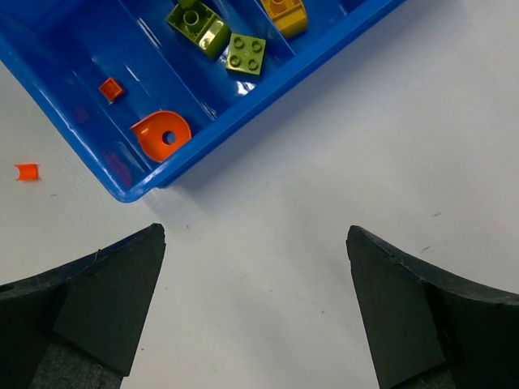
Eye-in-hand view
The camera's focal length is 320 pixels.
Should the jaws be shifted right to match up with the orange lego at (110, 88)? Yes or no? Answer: no
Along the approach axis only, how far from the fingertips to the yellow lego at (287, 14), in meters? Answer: Roughly 0.220 meters.
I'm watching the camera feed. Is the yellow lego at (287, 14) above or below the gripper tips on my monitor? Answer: In the camera image, the yellow lego at (287, 14) is above the gripper tips.
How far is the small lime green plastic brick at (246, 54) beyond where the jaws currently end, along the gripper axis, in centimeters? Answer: Something like 19.5 centimeters.
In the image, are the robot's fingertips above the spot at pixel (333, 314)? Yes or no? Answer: Yes.
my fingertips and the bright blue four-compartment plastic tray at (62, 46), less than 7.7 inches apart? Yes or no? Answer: no
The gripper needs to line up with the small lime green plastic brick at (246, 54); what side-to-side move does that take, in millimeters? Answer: Just about 14 millimeters left.
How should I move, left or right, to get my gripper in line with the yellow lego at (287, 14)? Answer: Going by the photo, right.
